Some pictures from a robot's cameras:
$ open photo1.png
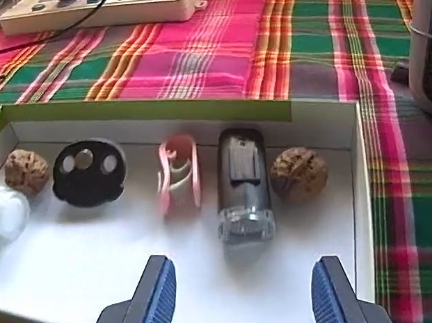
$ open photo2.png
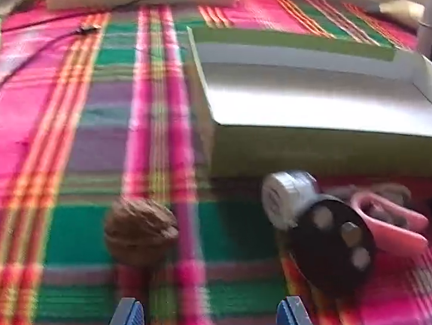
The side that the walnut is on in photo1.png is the right.
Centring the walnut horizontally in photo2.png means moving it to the right.
